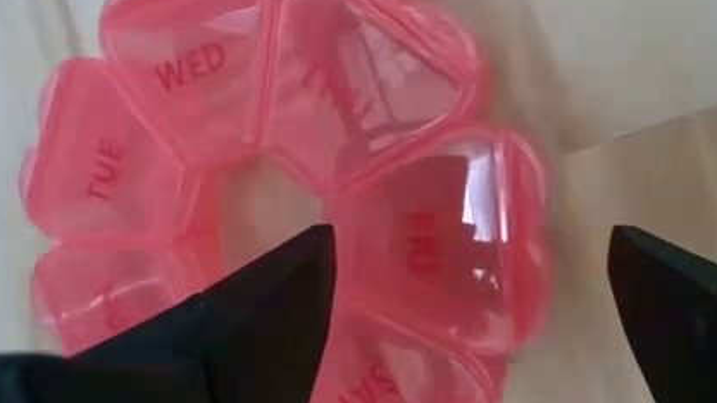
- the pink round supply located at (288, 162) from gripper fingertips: 4.4 centimetres.
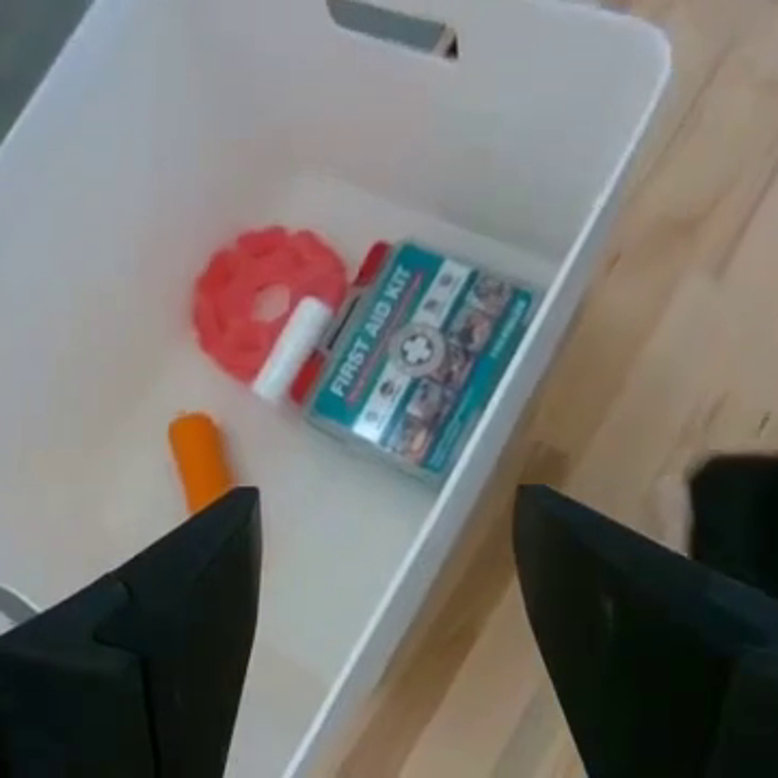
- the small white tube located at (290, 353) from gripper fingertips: 37.5 centimetres.
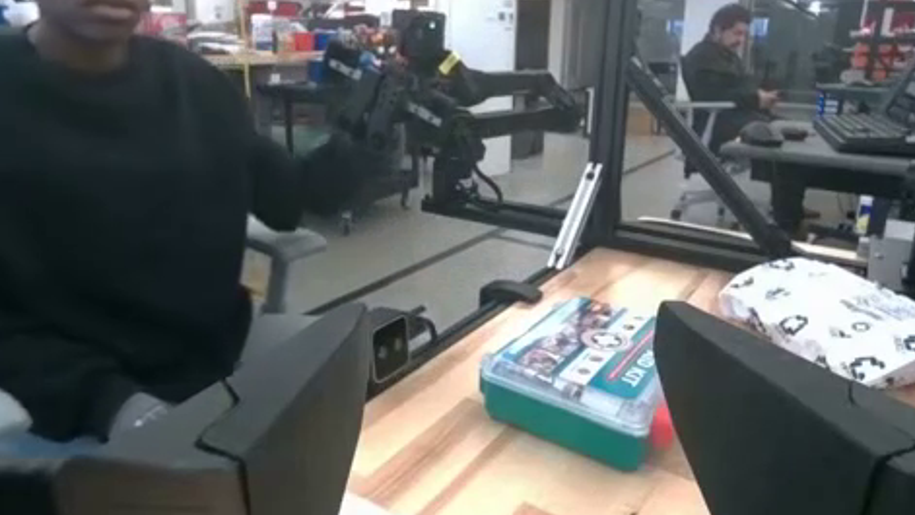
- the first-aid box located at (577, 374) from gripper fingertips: 32.8 centimetres.
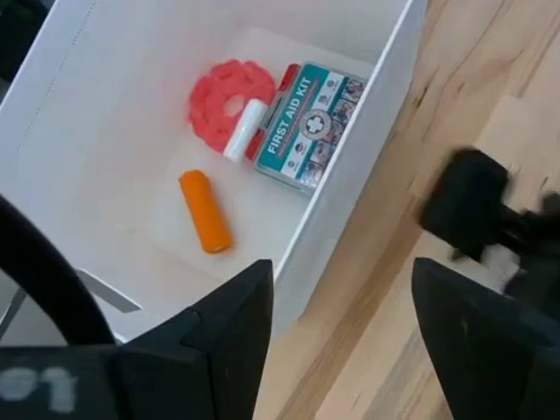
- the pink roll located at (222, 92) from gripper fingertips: 44.0 centimetres.
